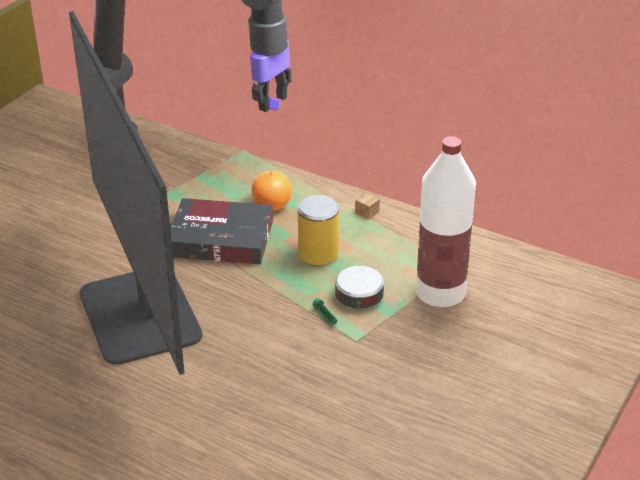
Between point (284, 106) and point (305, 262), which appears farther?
point (284, 106)

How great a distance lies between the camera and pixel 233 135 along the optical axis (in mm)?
4096

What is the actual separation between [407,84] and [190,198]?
215.4cm

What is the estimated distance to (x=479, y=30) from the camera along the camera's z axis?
469.7 cm

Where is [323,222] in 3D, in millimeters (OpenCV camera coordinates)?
(6, -31, 2114)

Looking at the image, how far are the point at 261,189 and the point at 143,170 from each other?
60.0 centimetres

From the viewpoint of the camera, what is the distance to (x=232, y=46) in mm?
4600

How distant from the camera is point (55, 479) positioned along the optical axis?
1.778 m

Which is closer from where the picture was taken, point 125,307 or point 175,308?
point 175,308

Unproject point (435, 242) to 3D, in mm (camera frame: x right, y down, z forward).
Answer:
(193, 4, 2006)

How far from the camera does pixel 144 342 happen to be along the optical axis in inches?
78.80

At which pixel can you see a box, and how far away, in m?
[221, 230], 2.201 m

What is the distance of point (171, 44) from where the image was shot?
4.614 meters

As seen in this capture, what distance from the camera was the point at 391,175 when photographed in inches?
153.55

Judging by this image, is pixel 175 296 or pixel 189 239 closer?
pixel 175 296

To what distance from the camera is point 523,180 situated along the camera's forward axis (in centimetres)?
387.5

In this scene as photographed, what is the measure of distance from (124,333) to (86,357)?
76 millimetres

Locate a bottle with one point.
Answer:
(445, 228)

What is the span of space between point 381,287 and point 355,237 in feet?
0.631
